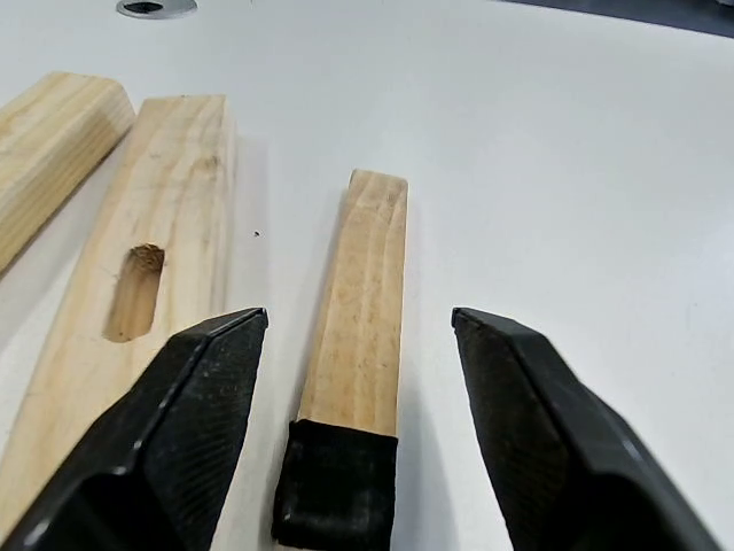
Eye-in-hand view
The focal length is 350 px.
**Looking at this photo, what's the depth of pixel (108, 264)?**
The depth of pixel (108, 264) is 10.2cm.

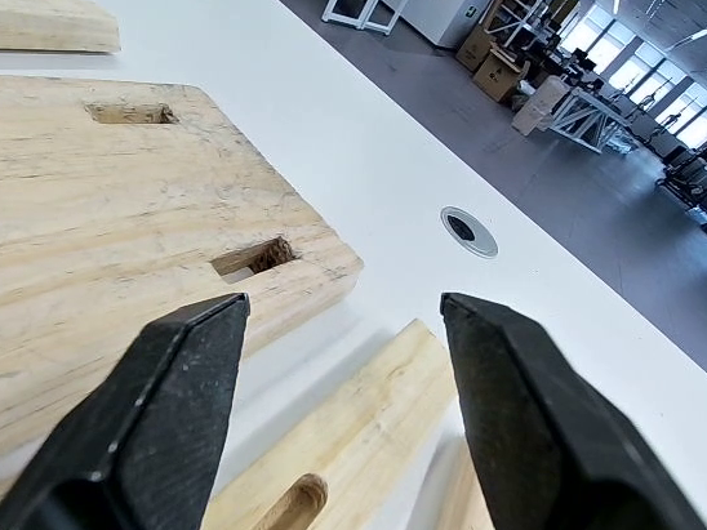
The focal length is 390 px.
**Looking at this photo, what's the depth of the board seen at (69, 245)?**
The depth of the board seen at (69, 245) is 11.7cm.

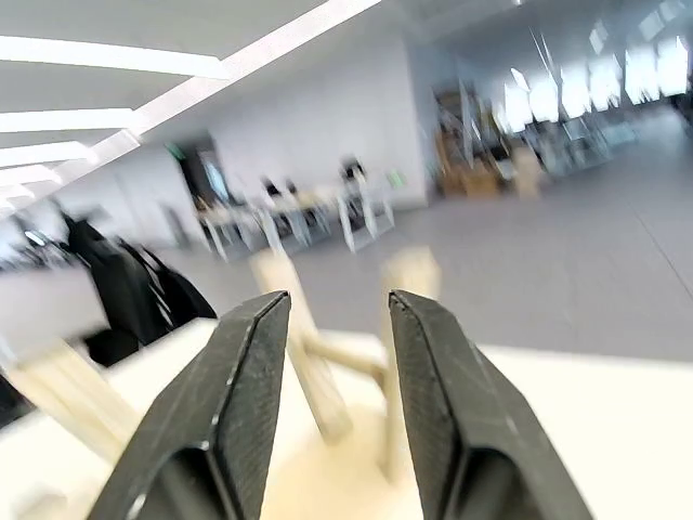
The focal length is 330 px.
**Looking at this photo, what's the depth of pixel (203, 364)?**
The depth of pixel (203, 364) is 6.4cm.

